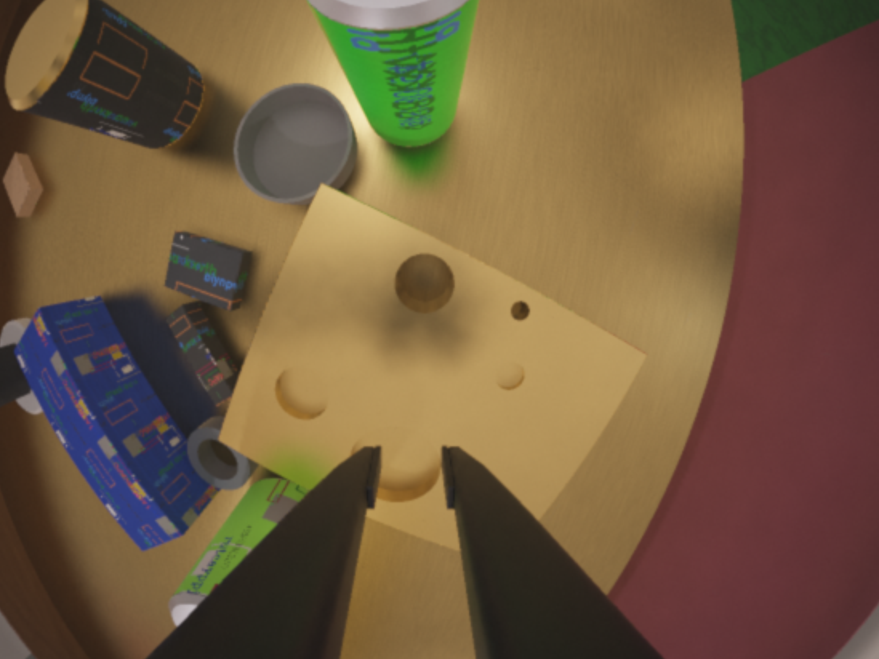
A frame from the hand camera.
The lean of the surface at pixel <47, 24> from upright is 90°.
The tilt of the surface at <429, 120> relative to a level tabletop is 90°.
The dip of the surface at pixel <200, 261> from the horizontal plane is 0°.
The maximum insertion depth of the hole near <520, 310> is 1.7 centimeters.
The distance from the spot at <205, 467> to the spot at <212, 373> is 7.5 centimeters.
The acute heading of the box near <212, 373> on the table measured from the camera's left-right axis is 60°.
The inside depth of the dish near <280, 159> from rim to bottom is 2.0 centimeters.
